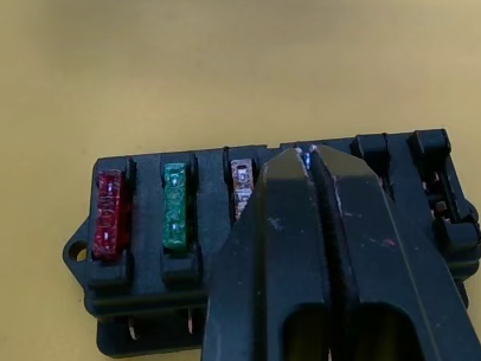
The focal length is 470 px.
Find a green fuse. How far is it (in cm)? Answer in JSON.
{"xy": [175, 178], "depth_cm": 11.3}
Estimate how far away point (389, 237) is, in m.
0.065
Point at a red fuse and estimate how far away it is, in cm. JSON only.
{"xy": [113, 230], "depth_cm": 10.5}
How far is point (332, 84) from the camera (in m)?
0.154
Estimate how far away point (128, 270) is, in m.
0.103
